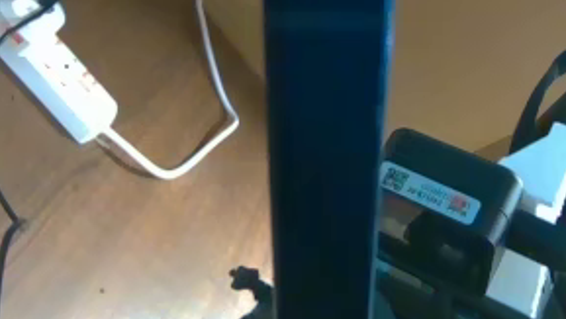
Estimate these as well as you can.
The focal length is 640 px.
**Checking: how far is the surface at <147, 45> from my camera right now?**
Around 83.3 cm.

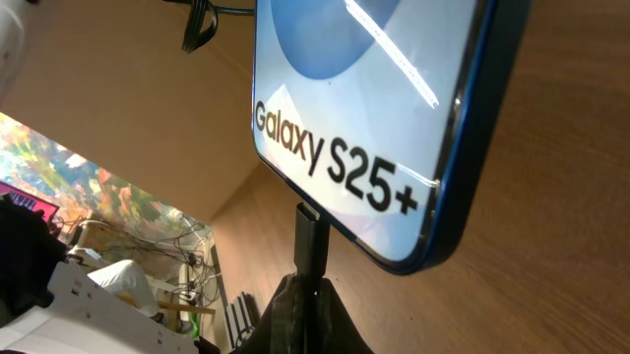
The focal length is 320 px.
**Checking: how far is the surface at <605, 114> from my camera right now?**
Around 37.3 cm.

